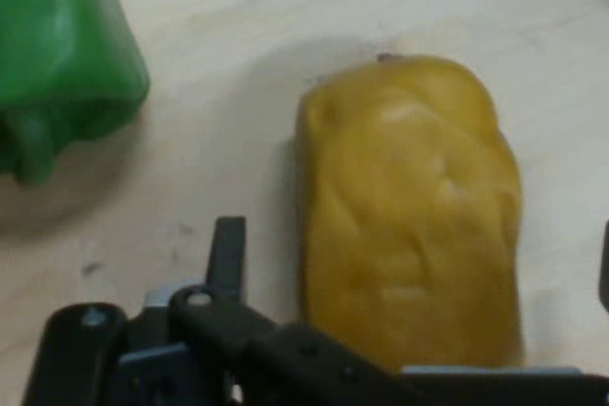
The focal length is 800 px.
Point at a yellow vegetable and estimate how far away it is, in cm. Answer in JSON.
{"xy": [410, 185], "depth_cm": 19.1}
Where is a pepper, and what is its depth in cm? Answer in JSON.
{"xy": [0, 57], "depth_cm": 16.7}
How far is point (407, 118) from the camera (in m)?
0.195
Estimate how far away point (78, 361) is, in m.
0.110
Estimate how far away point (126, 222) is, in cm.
23.0
